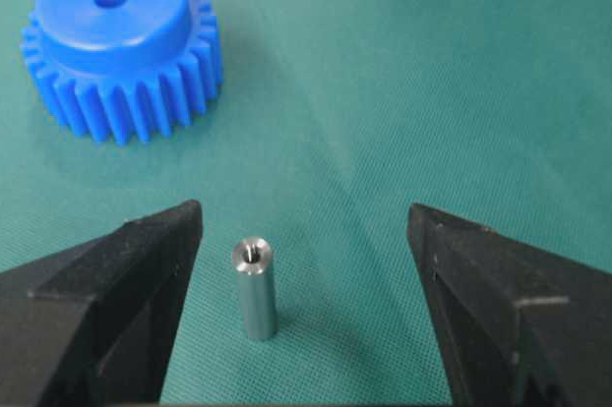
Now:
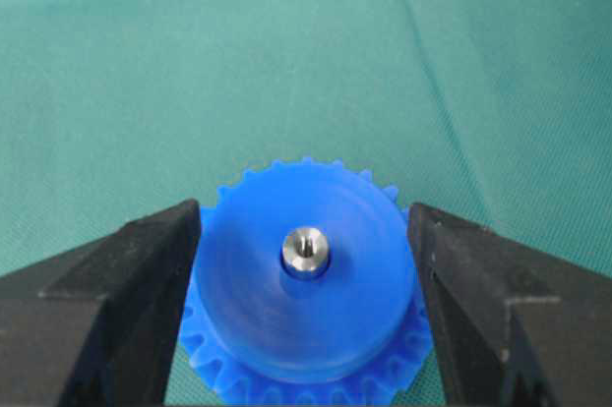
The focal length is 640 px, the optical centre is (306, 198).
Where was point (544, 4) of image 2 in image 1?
out of view
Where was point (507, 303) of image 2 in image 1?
on the gripper
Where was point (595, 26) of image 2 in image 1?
out of view
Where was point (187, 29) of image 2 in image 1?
out of view
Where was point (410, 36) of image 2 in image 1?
out of view
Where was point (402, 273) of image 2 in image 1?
out of view
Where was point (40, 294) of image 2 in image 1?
on the gripper
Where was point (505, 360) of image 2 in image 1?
on the gripper
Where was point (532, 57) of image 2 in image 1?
out of view
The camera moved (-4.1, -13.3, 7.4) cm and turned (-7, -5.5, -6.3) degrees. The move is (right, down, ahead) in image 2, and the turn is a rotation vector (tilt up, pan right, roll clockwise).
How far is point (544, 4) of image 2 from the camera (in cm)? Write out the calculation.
In image 1: out of view, so can't triangulate
Depth ≈ 27.4 cm
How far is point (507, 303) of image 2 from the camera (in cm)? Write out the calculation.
In image 1: it moves with the camera, so can't triangulate
Depth ≈ 10.0 cm
